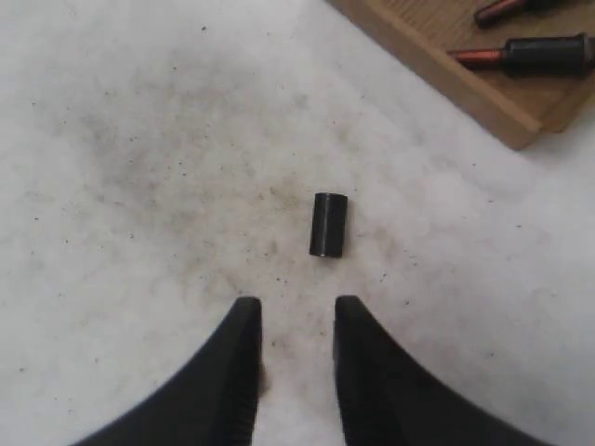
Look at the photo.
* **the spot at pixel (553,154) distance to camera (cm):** 23.9
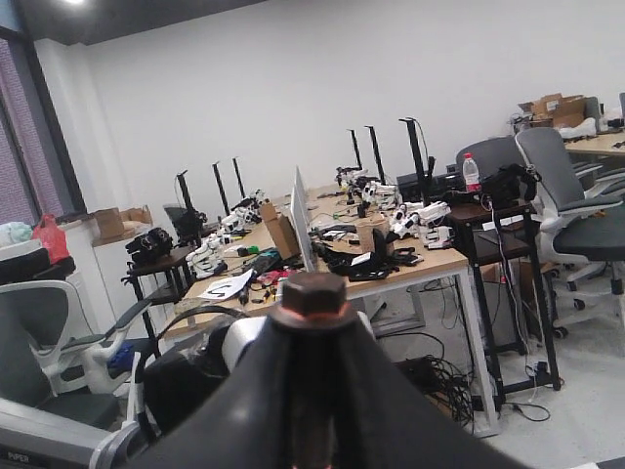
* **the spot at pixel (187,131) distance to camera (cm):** 472.5
